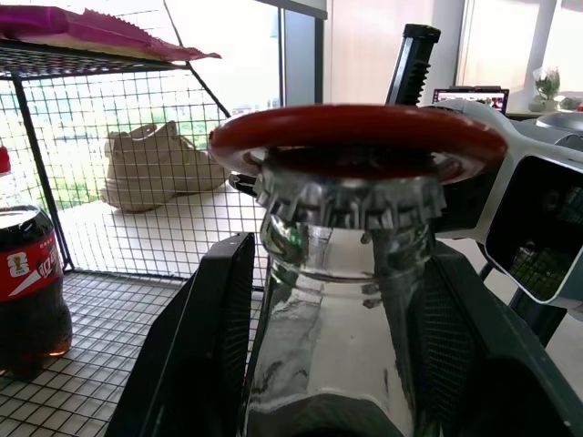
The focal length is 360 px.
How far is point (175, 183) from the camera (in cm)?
60.8
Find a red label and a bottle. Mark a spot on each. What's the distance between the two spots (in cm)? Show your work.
Red label: pixel (29, 268), depth ≈ 22.5 cm
Bottle: pixel (35, 318), depth ≈ 23.4 cm
Gap across the image ≈ 3.4 cm
Depth gap = 23.4 - 22.5 = 0.9 cm
Straight-line distance = sqrt(gap across the image^2 + depth gap^2) = sqrt(3.4^2 + 0.9^2) = 3.5 cm
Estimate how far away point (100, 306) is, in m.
0.315
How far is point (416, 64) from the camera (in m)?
0.138
